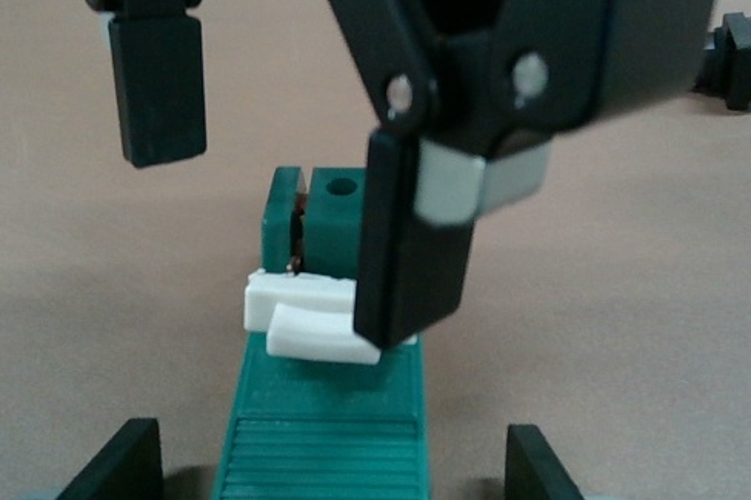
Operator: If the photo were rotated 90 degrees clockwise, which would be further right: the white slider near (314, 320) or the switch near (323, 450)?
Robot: the white slider
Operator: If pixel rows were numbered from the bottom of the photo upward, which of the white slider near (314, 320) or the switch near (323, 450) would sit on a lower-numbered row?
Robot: the switch
